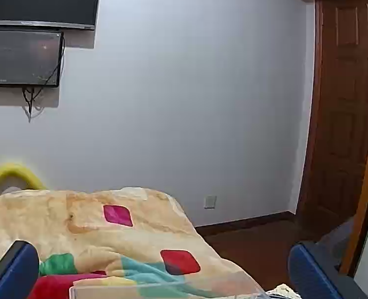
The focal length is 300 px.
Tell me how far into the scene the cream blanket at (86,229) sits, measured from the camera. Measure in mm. 769 millimetres
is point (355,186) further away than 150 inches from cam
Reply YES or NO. NO
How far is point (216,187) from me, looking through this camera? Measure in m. 2.088 metres
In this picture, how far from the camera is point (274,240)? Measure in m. 2.135 metres
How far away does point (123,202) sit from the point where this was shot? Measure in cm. 95.1 centimetres
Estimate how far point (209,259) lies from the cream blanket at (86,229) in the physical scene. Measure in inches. 13.3 inches
